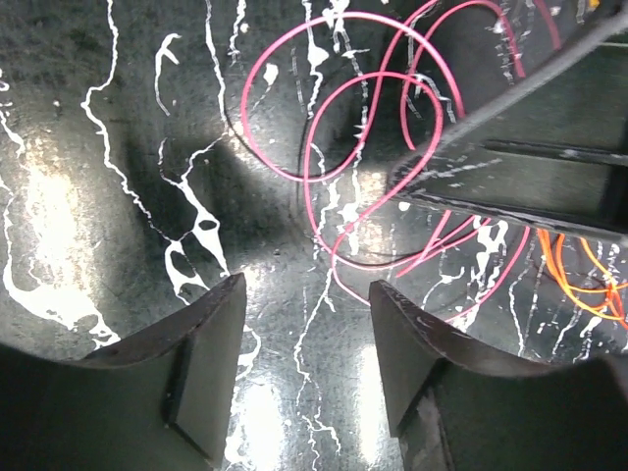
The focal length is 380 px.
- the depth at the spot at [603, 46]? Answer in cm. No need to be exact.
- 11 centimetres
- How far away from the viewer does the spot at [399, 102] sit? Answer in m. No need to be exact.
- 0.18 metres
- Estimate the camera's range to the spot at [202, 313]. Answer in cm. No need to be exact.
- 10 centimetres
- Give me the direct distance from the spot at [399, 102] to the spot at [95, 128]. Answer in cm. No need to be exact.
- 13 centimetres
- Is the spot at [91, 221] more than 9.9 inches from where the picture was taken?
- no
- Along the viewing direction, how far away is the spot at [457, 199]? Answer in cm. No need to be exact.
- 13 centimetres
